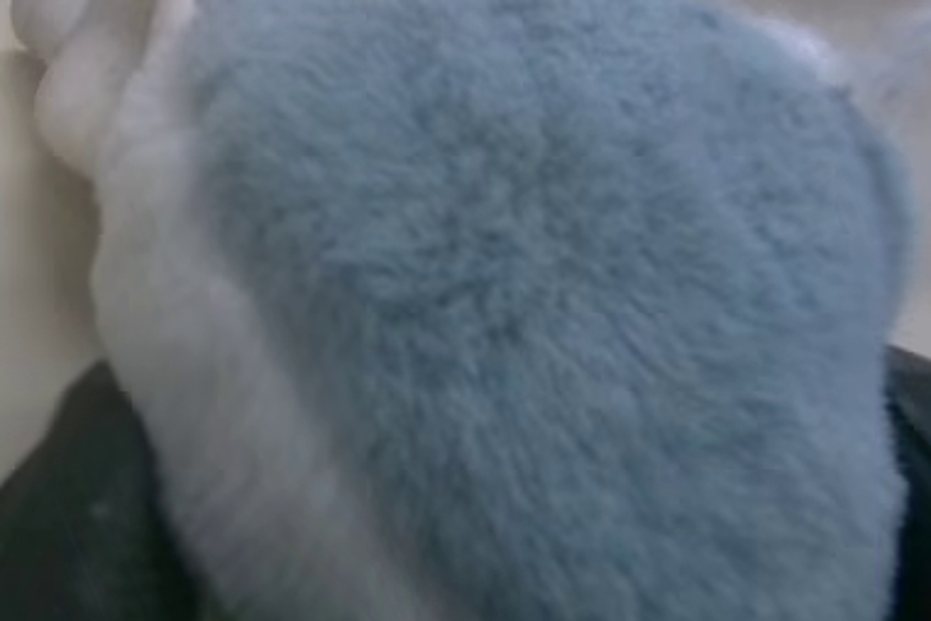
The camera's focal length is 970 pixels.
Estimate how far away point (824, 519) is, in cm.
6.1
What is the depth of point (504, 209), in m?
0.07
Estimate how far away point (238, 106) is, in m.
0.07
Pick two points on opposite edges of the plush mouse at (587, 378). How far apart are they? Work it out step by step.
True size ≈ 5.5 cm
Opposite edges: (118, 378), (885, 378)
Apparent size = 885 - 118 = 767 px
